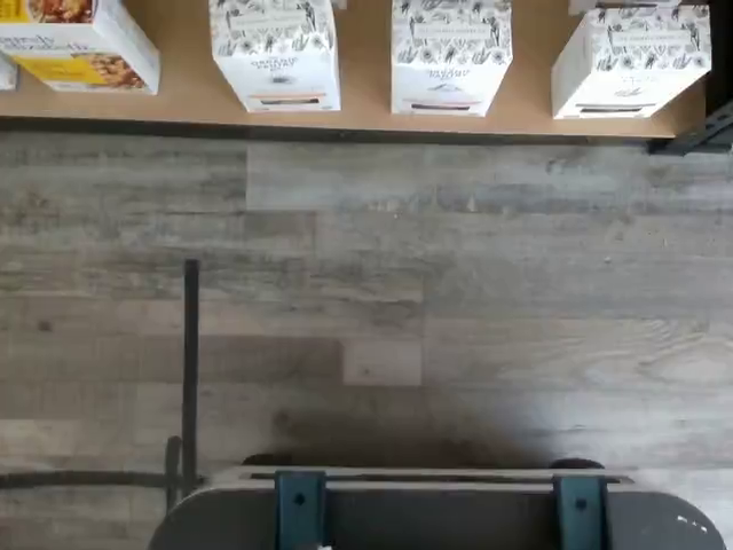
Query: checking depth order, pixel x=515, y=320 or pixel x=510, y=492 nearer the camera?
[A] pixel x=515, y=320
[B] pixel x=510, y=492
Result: B
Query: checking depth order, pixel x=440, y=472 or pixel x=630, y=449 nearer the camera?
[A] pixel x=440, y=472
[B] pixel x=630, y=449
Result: A
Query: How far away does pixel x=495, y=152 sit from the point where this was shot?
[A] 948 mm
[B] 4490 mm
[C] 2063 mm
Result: A
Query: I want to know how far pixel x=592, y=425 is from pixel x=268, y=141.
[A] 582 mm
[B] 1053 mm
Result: A
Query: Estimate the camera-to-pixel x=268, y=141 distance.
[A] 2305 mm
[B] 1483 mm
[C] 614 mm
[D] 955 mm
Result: D
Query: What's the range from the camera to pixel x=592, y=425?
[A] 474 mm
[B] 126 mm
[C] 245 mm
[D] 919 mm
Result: D
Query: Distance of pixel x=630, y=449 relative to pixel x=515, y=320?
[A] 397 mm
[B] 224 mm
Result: B
